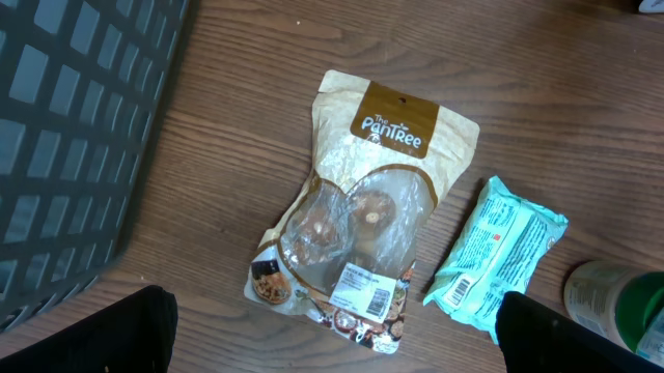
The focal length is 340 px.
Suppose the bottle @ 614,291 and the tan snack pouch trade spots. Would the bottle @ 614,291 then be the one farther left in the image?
yes

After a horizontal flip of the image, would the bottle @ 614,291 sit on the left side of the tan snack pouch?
yes

